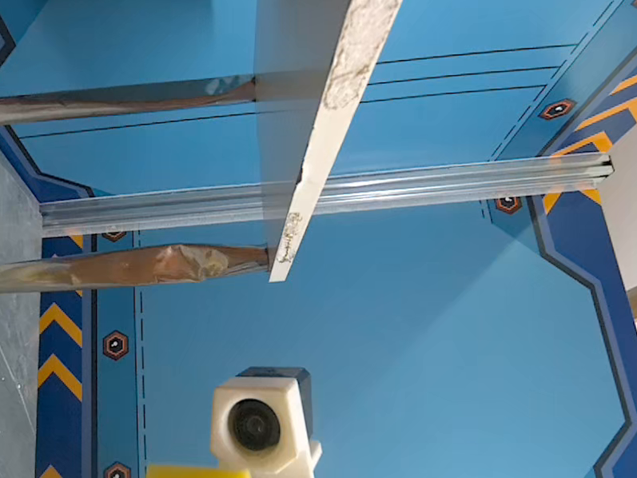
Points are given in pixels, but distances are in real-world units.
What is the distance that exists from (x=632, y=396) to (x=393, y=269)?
389mm

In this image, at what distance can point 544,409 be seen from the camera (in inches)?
34.88

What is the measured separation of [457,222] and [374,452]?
39.0 cm

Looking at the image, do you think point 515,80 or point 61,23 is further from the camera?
point 515,80

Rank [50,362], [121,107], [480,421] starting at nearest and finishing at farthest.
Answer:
[121,107], [50,362], [480,421]

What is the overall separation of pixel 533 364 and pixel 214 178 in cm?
57.2

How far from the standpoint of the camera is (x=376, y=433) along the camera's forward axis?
0.835 meters

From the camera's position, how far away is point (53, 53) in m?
0.588

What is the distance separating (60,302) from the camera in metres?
0.835

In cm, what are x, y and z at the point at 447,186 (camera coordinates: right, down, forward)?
(20.1, -7.5, 97.8)

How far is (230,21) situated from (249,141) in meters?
0.225

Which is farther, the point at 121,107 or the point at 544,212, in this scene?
the point at 544,212

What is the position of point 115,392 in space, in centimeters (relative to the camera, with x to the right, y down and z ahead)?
(-32.6, 22.9, 79.6)

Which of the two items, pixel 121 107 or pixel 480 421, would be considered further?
pixel 480 421

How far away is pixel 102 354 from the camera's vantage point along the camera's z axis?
0.814m

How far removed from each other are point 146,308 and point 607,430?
2.382 feet

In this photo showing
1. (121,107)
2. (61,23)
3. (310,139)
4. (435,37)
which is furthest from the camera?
(435,37)

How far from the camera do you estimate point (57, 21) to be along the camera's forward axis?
0.553 metres

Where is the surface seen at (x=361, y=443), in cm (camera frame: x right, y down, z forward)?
(5.9, 29.4, 82.7)

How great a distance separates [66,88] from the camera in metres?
0.639

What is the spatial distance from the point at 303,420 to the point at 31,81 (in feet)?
1.919

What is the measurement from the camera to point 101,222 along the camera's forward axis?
86.7 centimetres

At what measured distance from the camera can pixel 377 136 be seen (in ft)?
2.841
